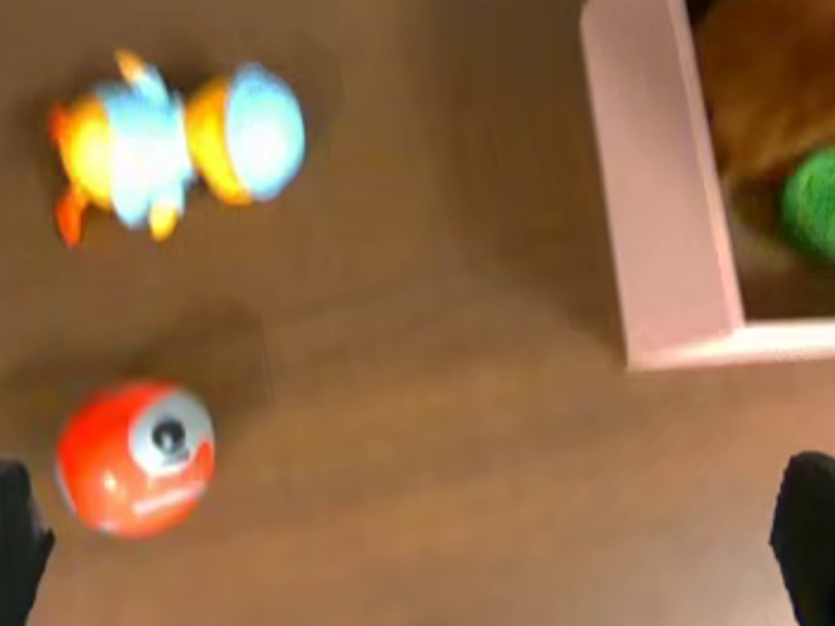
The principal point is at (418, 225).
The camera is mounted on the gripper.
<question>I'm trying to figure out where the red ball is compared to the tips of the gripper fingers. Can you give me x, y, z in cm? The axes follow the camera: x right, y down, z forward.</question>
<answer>-10.1, 4.5, 18.6</answer>
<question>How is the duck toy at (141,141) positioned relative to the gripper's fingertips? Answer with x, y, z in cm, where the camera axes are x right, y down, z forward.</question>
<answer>-11.7, -7.0, 23.7</answer>
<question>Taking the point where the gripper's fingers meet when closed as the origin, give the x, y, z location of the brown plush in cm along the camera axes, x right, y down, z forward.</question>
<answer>16.4, -11.1, 24.0</answer>
